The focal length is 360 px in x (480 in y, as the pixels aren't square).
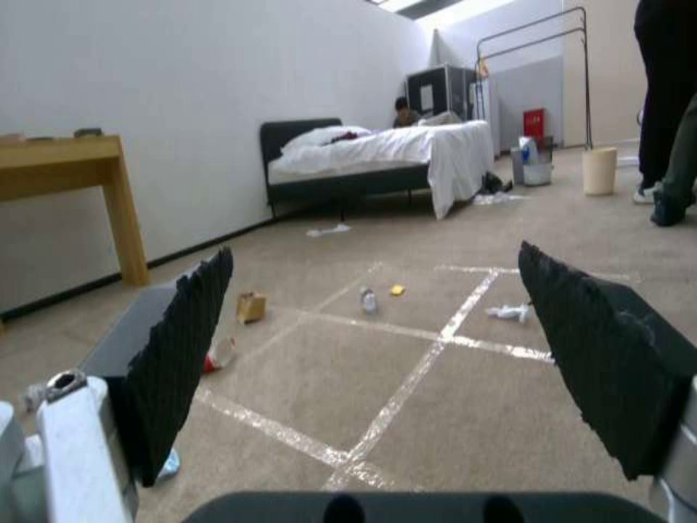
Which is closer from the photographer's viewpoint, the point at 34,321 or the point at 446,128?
the point at 34,321

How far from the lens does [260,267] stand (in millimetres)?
2398

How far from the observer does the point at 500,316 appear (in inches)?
48.51

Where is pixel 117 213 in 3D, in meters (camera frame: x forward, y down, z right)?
(2.497, -0.263, -1.656)

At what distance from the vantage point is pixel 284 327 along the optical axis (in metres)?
1.473

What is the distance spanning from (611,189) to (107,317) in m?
3.408

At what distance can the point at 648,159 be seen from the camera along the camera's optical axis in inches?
85.90

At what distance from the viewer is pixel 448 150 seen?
2.781 metres

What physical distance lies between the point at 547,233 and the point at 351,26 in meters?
4.072

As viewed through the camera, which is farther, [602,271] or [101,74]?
[101,74]

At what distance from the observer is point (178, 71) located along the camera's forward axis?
3088 mm

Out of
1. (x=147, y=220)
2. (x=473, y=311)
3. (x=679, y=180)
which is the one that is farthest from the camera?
(x=147, y=220)

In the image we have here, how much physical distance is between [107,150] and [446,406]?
2.450 meters

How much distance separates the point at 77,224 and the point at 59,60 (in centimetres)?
85.2

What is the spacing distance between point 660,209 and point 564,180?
1.680 meters

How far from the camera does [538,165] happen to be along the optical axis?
329.9 cm

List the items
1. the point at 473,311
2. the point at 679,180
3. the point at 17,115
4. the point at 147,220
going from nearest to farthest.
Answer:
1. the point at 473,311
2. the point at 679,180
3. the point at 17,115
4. the point at 147,220

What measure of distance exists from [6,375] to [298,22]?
3.824 meters

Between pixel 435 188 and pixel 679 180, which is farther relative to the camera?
pixel 435 188

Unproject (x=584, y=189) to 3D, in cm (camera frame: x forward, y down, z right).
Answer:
(267.6, -42.3, 179.5)

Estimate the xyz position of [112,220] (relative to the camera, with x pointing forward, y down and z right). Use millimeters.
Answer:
(2558, -233, -1729)

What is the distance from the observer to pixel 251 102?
146.16 inches

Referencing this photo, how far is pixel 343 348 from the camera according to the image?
1.228 metres
